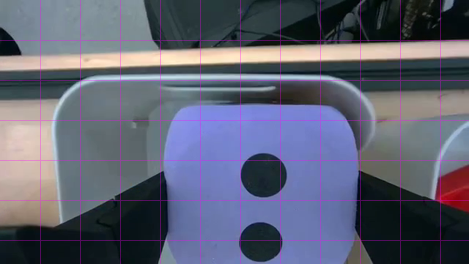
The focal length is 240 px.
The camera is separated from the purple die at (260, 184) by 8.8 cm.
